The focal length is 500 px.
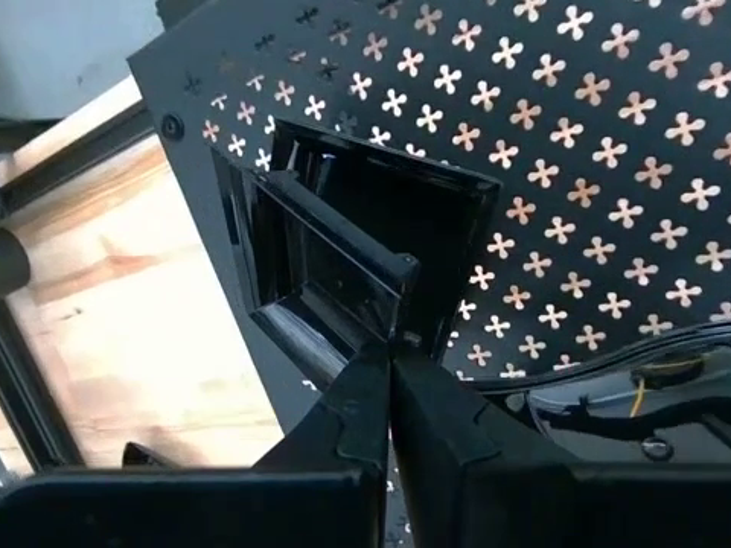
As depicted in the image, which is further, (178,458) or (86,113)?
(178,458)

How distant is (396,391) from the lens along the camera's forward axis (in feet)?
0.29

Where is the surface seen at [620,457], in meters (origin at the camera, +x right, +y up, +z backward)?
(0.070, -0.051, -0.139)

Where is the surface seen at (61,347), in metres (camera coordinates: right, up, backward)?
(-0.321, -0.078, -0.507)

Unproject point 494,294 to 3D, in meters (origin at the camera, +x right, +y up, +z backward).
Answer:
(0.037, -0.006, -0.146)

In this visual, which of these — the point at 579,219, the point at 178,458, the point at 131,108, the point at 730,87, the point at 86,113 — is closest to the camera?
the point at 730,87

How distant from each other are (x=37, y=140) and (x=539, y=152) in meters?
0.44

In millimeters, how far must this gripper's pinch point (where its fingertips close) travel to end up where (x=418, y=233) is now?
37

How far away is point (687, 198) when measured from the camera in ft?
0.39

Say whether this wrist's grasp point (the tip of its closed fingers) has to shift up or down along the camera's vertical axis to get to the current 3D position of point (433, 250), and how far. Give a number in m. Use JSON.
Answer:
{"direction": "up", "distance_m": 0.025}

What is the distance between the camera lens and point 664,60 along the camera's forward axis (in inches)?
4.45

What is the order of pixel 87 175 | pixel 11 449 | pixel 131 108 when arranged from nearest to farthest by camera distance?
pixel 131 108 < pixel 87 175 < pixel 11 449

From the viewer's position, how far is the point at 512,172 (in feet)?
0.44

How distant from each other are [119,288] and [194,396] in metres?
0.12

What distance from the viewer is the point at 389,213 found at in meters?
0.13

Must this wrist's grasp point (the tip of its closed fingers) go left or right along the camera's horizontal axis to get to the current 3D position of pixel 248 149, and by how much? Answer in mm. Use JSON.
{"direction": "left", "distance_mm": 45}

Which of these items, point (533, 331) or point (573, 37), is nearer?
point (573, 37)

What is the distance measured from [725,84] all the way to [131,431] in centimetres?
54.9

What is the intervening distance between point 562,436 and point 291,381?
95 millimetres

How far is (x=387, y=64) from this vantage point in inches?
5.36

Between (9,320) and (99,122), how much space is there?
297 mm

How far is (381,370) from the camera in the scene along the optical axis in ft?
0.29

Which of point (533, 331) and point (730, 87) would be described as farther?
point (533, 331)

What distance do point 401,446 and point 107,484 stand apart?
0.208 ft

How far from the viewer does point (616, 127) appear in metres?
0.12

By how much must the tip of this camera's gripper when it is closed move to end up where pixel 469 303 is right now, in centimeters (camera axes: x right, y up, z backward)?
(2.5, 1.0, -4.0)

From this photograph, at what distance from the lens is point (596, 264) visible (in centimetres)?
13.2
